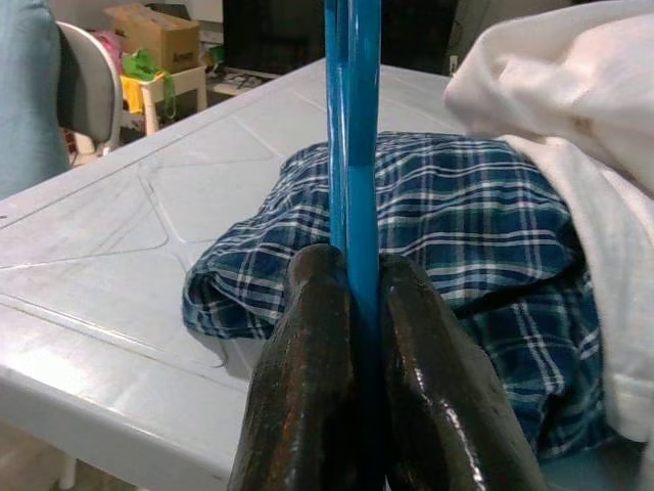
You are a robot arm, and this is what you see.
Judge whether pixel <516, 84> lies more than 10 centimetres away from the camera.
yes
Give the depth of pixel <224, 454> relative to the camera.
It's roughly 14.7 centimetres from the lens.
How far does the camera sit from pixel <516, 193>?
Somewhere near 16.4 centimetres.
